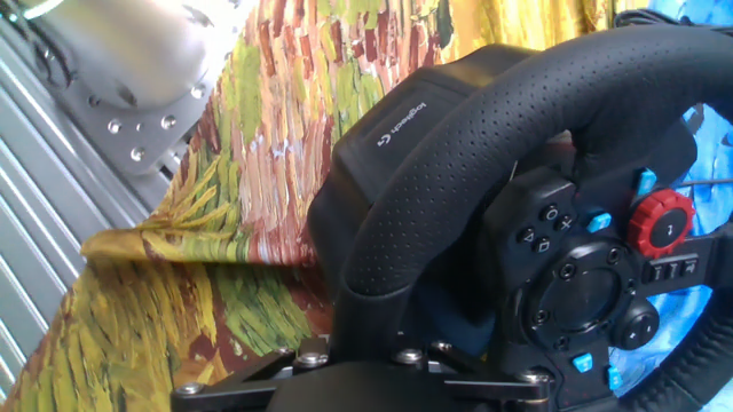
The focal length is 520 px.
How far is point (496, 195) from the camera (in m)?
0.24
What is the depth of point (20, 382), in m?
0.54
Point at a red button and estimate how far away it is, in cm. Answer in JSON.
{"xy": [665, 200], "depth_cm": 24.7}
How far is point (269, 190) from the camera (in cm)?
51.3
